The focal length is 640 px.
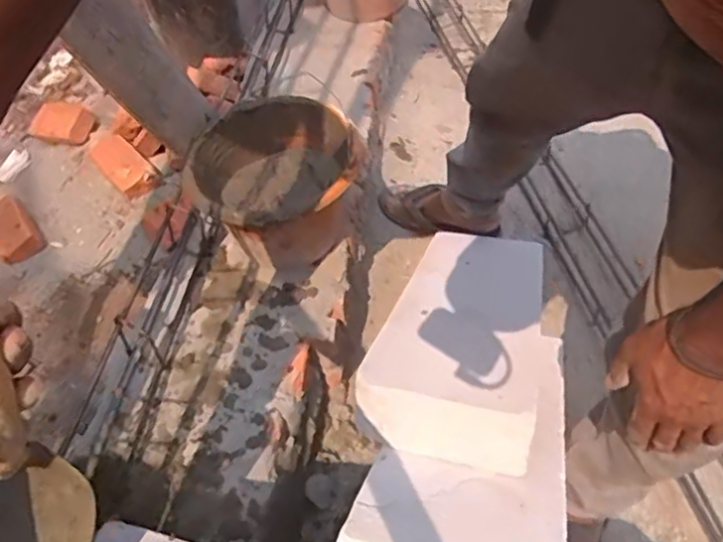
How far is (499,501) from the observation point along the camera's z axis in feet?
2.079

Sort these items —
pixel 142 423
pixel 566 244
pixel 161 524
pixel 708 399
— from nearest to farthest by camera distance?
pixel 708 399, pixel 161 524, pixel 142 423, pixel 566 244

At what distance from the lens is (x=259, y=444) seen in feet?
2.608

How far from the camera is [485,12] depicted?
1825 millimetres

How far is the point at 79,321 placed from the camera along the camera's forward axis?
3.766ft

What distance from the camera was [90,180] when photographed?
4.429ft

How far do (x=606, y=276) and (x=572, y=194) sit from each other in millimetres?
182

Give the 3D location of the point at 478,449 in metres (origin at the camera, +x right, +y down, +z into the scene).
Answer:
(0.122, 0.186, 0.669)

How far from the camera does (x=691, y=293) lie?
0.534 metres

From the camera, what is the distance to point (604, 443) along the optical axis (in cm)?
78.6

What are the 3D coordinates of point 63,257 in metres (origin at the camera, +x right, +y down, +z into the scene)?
(-0.563, -0.025, 1.211)

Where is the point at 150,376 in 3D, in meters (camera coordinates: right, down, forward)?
(-0.280, 0.140, 0.850)

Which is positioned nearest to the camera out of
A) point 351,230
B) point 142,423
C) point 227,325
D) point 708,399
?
point 708,399

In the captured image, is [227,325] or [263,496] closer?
[263,496]

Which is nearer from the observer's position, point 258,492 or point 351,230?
point 258,492

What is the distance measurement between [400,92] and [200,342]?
33.75 inches

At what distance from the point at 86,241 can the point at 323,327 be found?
580 millimetres

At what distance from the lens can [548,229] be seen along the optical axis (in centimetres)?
122.5

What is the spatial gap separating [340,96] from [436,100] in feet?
1.176

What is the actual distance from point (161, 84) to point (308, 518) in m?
0.651

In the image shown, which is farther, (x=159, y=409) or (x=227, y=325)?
(x=227, y=325)

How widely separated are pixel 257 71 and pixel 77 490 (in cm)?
96.1

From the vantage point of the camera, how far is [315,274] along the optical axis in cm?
95.5
